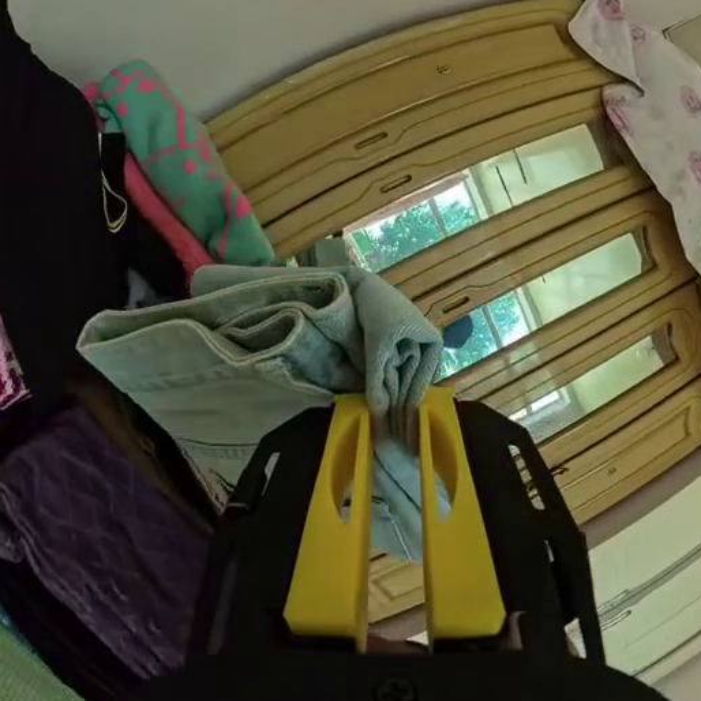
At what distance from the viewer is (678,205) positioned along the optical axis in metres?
1.010

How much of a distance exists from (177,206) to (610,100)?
140.6cm

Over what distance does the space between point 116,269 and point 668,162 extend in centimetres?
161.0

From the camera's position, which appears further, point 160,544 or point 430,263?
point 430,263

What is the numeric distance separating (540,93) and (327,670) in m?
1.439

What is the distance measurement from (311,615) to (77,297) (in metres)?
0.378

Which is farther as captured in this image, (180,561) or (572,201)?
(572,201)

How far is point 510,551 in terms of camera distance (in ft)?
0.214

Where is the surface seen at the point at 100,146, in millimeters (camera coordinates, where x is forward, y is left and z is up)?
(355, 284, 236)

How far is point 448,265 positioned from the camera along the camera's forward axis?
111.8cm

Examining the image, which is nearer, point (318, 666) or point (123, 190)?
point (318, 666)

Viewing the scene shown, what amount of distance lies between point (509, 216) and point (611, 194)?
1.410 ft

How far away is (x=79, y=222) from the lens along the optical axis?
32.3cm

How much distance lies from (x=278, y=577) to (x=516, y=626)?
4.6 cm

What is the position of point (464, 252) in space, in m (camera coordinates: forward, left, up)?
(1.114, -0.336, 0.301)

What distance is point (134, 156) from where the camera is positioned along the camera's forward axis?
433 mm

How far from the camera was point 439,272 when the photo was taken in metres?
1.122

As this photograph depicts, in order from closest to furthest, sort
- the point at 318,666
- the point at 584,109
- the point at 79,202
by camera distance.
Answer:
the point at 318,666, the point at 79,202, the point at 584,109

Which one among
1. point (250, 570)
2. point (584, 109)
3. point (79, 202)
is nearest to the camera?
point (250, 570)

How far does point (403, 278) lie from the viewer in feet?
3.665

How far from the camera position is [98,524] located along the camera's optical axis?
26.8 centimetres

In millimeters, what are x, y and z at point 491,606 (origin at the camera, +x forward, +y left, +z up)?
(56, -25, -46)

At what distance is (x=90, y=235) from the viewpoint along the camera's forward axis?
1.132ft
